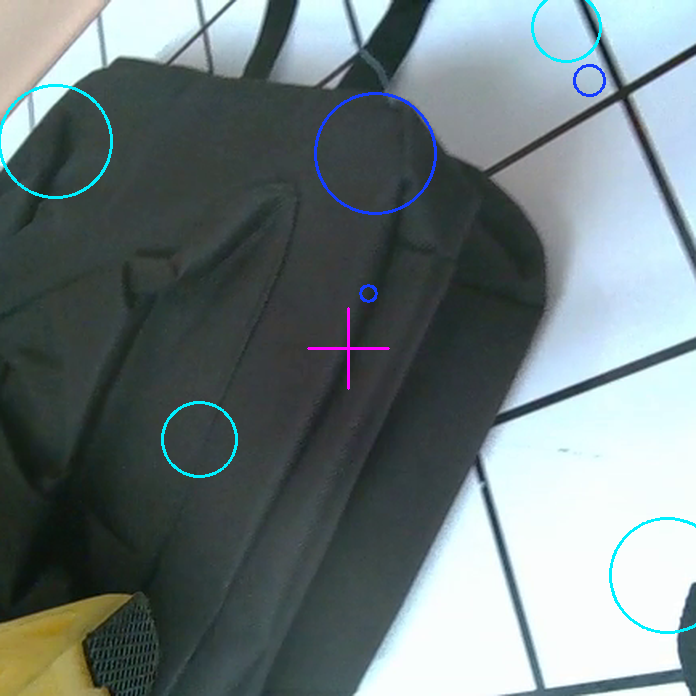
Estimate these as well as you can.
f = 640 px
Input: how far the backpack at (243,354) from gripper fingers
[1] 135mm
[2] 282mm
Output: 1
